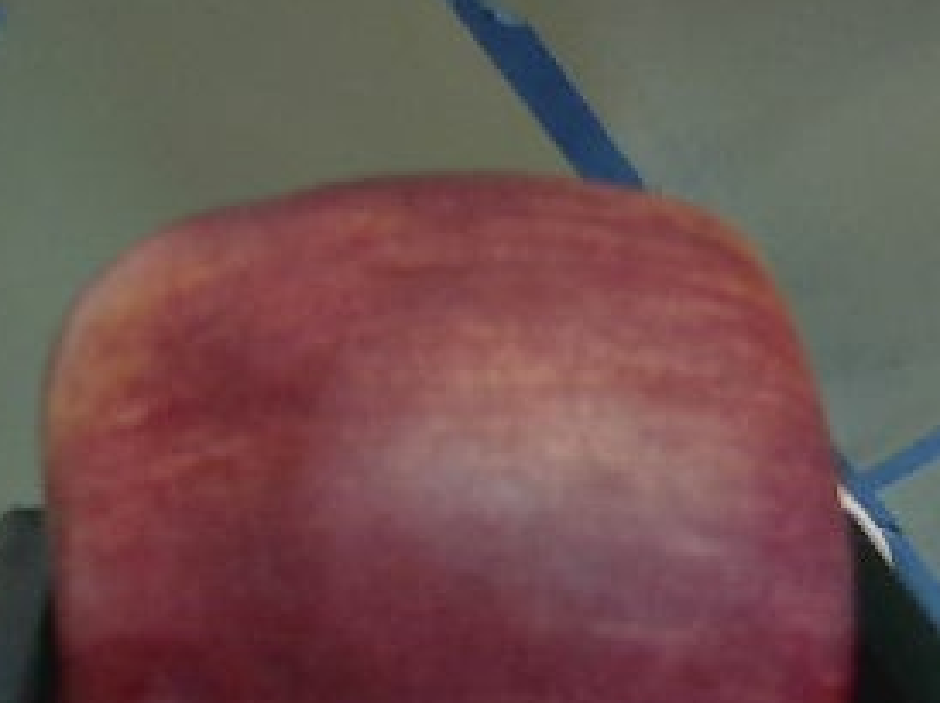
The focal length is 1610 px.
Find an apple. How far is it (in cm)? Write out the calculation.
Position in the image: (454, 581)
Opposite edges: (56, 621), (847, 582)
Span in pixels = √((847 - 56)² + (621 - 582)²) = 792 px
Physical span ≈ 5.9 cm
Distance from the camera = focal length · physical span / span in pixels = 1610 · 5.9 / 792 = 12.0 cm
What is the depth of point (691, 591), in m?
0.111
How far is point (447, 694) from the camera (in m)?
0.109
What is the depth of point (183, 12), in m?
0.293
